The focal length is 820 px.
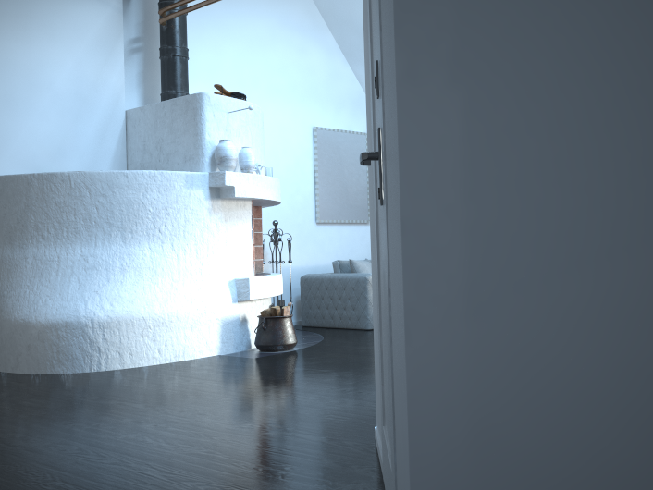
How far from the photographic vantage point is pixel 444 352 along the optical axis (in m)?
1.51

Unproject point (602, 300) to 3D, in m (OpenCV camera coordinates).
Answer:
(0.44, 0.09, 1.28)

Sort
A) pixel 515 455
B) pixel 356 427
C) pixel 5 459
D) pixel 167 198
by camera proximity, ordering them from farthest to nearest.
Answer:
pixel 167 198
pixel 356 427
pixel 5 459
pixel 515 455

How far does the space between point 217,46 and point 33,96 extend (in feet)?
7.74

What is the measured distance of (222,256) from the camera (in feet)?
24.1

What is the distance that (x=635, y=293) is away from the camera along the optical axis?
124 cm

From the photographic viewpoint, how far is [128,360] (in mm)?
6560

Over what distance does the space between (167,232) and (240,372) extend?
5.13 ft

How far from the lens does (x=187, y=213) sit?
7123mm

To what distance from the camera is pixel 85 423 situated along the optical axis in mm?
4416

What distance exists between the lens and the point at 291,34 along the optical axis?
9927 millimetres

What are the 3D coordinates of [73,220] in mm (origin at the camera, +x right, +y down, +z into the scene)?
(-2066, -203, 6857)

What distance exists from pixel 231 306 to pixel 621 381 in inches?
246

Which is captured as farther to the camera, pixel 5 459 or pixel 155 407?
pixel 155 407

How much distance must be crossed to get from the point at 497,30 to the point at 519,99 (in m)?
0.13

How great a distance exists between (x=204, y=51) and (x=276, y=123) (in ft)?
3.99

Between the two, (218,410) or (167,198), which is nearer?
(218,410)

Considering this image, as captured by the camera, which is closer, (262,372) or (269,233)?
(262,372)

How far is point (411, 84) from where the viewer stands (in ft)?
5.09

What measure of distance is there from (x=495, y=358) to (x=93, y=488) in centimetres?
221

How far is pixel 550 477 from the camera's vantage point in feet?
4.44

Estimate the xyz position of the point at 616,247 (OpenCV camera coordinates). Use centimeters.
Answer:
(45, 0, 126)

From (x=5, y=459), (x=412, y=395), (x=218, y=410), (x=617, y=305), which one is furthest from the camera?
(x=218, y=410)
